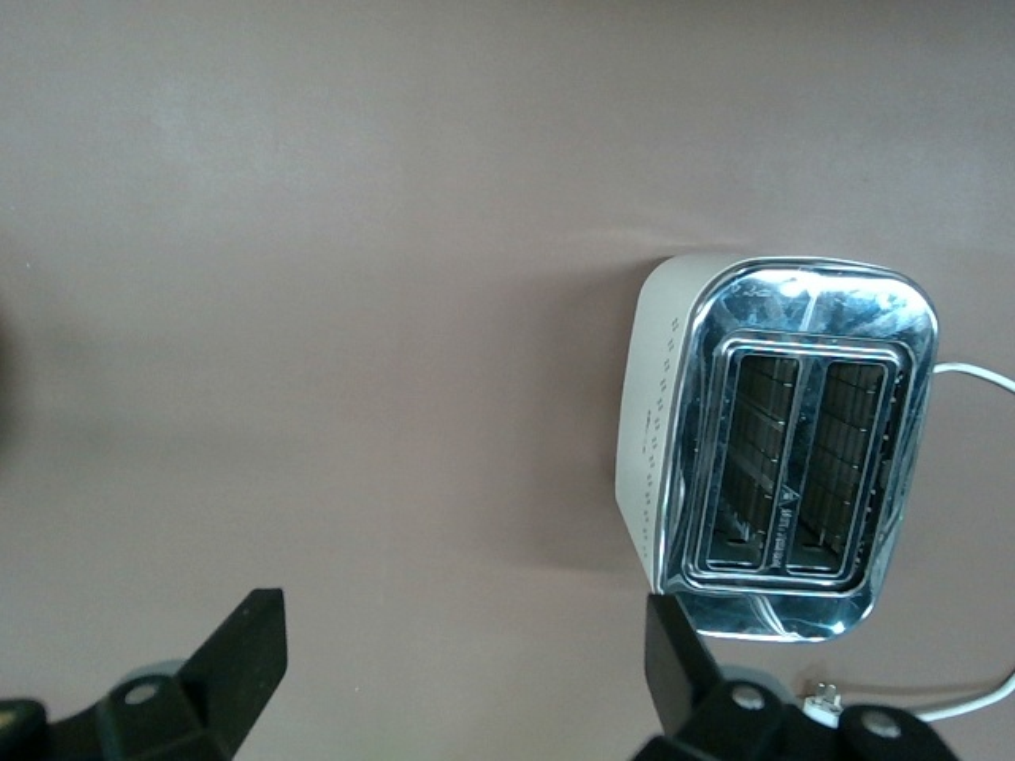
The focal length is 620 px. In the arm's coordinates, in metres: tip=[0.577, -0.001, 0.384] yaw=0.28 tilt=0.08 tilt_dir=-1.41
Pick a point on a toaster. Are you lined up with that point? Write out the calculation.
Toaster: pixel (784, 428)
Going straight down, the gripper lands at: (499, 365)
Gap right in the picture ≈ 0.178 m
Gap up in the picture ≈ -0.013 m
Picture right, in the arm's axes = (cos(yaw), sin(yaw)) = (cos(0.28), sin(0.28)) = (0.961, 0.276)
Picture up, in the arm's axes = (-sin(yaw), cos(yaw)) = (-0.276, 0.961)
Move = gap right × picture right + gap up × picture up = 0.178 × (0.961, 0.276) + (-0.013) × (-0.276, 0.961) = (0.175, 0.037) m
Goal = tip + move = (0.577, -0.001) + (0.175, 0.037) = (0.752, 0.036) m
Length of the move = √(0.175² + 0.037²) = 0.179 m
Lined up (within 0.02 m)? 0.179 ≥ 0.02, so no
